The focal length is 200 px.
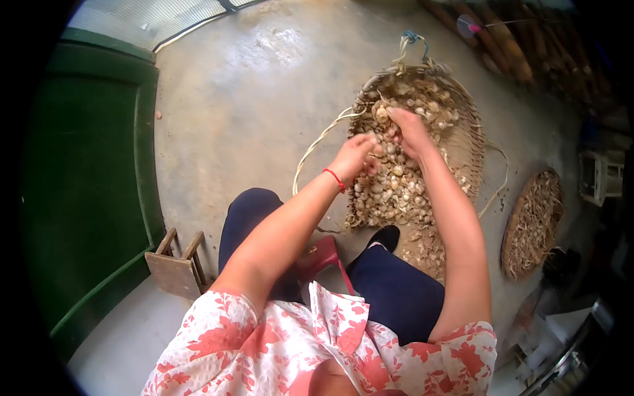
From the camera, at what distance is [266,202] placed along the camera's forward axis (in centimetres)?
37.9

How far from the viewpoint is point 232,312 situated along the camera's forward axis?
18.1 cm

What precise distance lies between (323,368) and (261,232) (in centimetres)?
21.4

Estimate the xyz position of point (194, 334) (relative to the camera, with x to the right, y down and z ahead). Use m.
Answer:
(-0.132, 0.138, 0.133)

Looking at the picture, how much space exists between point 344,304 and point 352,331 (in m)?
0.050

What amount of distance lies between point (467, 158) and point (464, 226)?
1.140ft

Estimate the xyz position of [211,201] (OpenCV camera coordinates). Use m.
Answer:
(-0.389, 0.017, 0.602)

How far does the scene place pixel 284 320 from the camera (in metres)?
0.218

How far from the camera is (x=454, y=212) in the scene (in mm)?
300

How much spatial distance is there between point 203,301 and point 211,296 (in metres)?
0.013

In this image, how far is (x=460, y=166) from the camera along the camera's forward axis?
0.524m

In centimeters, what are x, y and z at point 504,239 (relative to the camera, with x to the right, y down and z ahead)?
(72.4, 17.7, 57.7)

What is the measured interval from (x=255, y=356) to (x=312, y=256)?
33.5cm

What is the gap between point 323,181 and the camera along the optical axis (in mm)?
344

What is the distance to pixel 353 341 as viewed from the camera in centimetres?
19.3

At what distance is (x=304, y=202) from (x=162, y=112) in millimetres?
687

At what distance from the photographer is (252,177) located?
0.598 meters

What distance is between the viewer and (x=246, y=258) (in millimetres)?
268

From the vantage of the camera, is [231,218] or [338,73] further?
[338,73]
